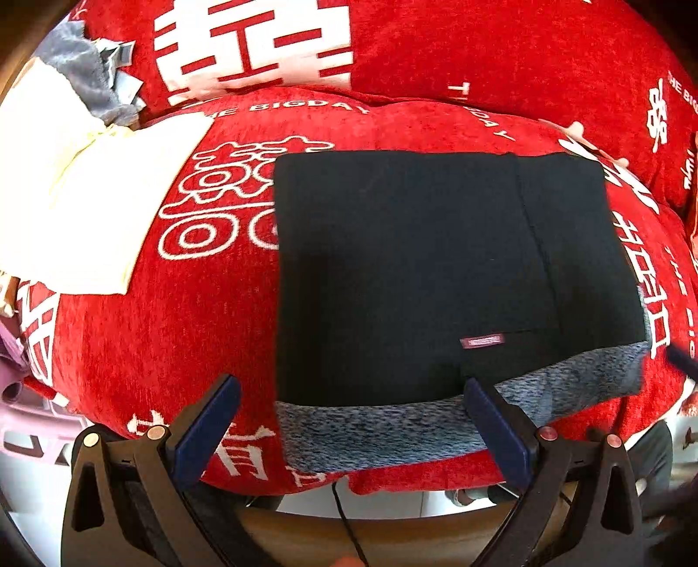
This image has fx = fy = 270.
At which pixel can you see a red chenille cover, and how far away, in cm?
183,331, 18.0 centimeters
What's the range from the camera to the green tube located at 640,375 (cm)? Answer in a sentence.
I don't see a green tube.
